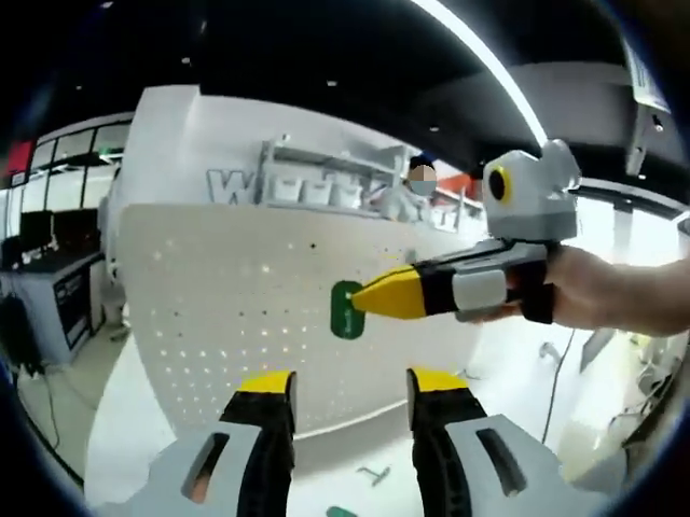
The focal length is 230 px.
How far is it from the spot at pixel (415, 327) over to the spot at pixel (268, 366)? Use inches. 9.9
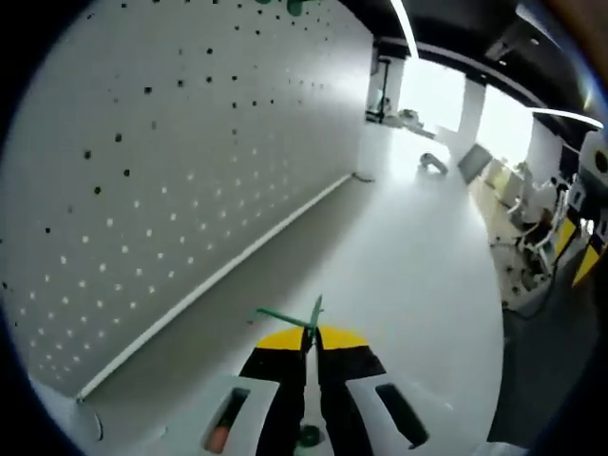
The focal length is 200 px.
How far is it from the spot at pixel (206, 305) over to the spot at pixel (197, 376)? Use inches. 3.2
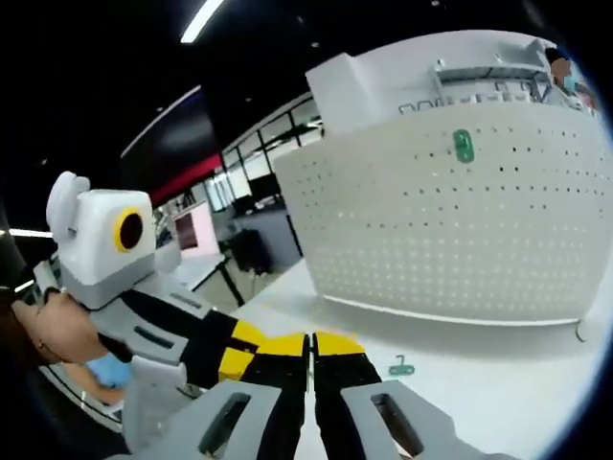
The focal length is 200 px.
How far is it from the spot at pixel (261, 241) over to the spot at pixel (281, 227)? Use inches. 18.7
